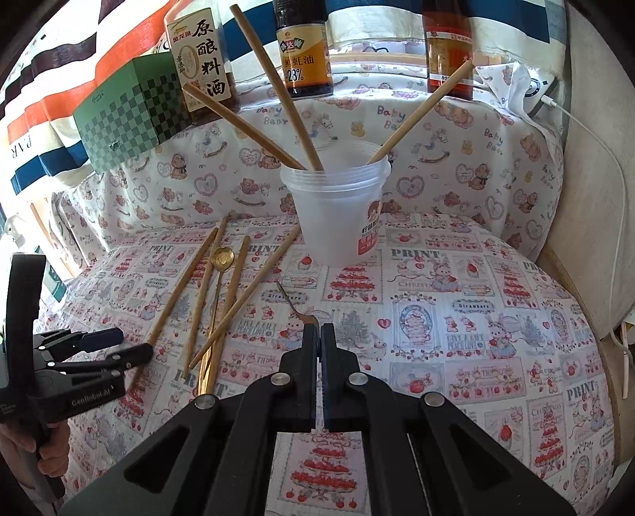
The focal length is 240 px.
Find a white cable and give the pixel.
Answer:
[621, 173]

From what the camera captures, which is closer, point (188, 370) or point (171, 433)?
point (171, 433)

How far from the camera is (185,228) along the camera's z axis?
34.8cm

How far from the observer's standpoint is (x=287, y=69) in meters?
0.22

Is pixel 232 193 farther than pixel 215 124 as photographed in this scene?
Yes

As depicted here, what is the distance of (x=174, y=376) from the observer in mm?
169

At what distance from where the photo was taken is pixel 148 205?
31.7 cm

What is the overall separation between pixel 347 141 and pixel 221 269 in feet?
0.65

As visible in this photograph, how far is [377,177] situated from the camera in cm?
18.0

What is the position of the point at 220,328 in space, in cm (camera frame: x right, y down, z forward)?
(-8.5, 5.2, 19.5)

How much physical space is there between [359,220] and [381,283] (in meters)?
0.06

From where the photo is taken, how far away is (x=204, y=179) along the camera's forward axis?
28.7 centimetres

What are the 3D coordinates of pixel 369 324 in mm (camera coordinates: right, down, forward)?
(42, 46, 191)

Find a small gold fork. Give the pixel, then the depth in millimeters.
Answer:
[292, 304], 216 millimeters

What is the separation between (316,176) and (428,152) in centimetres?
15.4

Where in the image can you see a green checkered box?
(127,115)

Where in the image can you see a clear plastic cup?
(335, 214)

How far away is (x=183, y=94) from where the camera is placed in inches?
8.36

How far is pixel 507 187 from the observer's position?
220 mm

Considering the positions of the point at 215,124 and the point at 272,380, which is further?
the point at 215,124

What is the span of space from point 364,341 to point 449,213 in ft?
0.72
